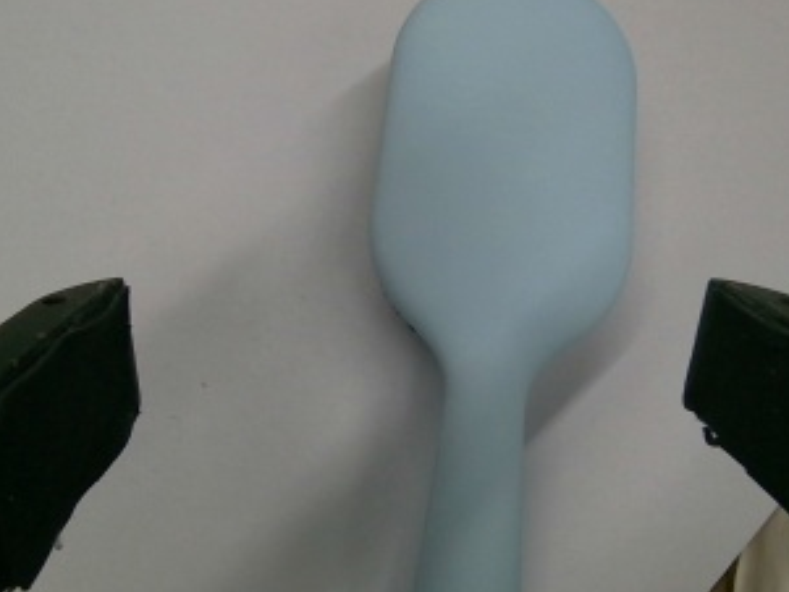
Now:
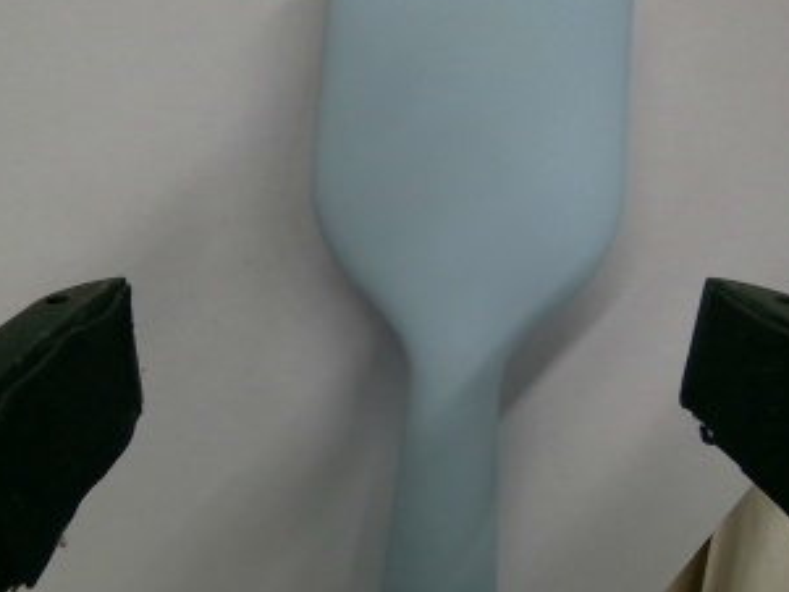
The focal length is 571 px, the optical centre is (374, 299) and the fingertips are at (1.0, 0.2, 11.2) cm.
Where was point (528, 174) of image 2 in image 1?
[550, 216]
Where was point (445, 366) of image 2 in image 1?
[477, 374]
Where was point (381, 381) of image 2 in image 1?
[420, 410]
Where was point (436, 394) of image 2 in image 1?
[468, 399]
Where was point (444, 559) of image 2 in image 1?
[475, 558]
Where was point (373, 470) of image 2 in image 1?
[407, 486]
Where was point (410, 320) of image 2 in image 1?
[449, 338]
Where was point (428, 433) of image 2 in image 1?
[461, 435]
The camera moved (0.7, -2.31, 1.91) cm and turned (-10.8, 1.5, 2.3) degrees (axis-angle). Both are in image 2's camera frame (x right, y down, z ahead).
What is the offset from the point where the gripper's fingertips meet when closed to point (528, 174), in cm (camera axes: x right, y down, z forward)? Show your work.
Match in image 1: (550, 216)
Lens distortion: small
With the camera's turn undone = (550, 216) rotated by (10.8, -1.5, -2.3) degrees = (536, 96)
Disparity in y = 96 - 174 = -78 px
Pixels from centre = 96 - 299 = -203 px
Depth = (focal length * move down - pixels from centre * move ahead) / disparity = (571 * (-2.31) - (-203) * 1.91) / (-78) = (-1319.01 - (-387.73)) / (-78) = -931.28 / (-78) = 11.9 cm
Right of the camera = (x - centre x) * depth / focal length = (528 - 374) * 11.9 / 571 = 3.2 cm
Down from the camera = (y - centre y) * depth / focal length = (174 - 299) * 11.9 / 571 = -2.6 cm
Offset = (right, down, depth) - fingertips = (3.2, -2.6, 11.9) - (1.0, 0.2, 11.2) = (2.2, -2.8, 0.7) cm
Between the fingers? no
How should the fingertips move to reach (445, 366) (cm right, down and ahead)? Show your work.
Match in image 1: (477, 374)
Lens distortion: small
With the camera's turn undone = (477, 374) rotated by (10.8, -1.5, -2.3) degrees = (462, 262)
Disparity in y = 262 - 366 = -104 px
Pixels from centre = 262 - 299 = -37 px
Depth = (focal length * move down - pixels from centre * move ahead) / disparity = (571 * (-2.31) - (-37) * 1.91) / (-104) = (-1319.01 - (-70.67)) / (-104) = -1248.34 / (-104) = 12.0 cm
Right of the camera = (x - centre x) * depth / focal length = (445 - 374) * 12.0 / 571 = 1.5 cm
Down from the camera = (y - centre y) * depth / focal length = (366 - 299) * 12.0 / 571 = 1.4 cm
Offset = (right, down, depth) - fingertips = (1.5, 1.4, 12.0) - (1.0, 0.2, 11.2) = (0.5, 1.2, 0.8) cm
Between the fingers? maybe
